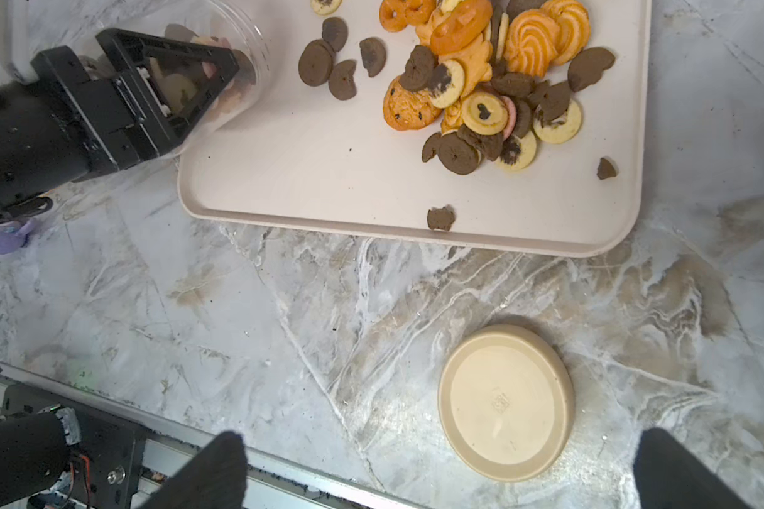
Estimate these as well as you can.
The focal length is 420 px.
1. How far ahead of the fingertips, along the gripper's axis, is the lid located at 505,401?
11.8 centimeters
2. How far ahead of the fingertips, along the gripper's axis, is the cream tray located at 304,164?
26.4 centimeters
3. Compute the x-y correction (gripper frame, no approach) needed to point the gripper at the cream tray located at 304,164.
Left: 11.6 centimeters, down: 3.5 centimeters
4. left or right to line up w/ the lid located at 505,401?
Right
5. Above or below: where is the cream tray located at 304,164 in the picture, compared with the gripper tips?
Above
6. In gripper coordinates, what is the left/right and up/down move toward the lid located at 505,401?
Right: 3.7 centimeters, down: 12.2 centimeters
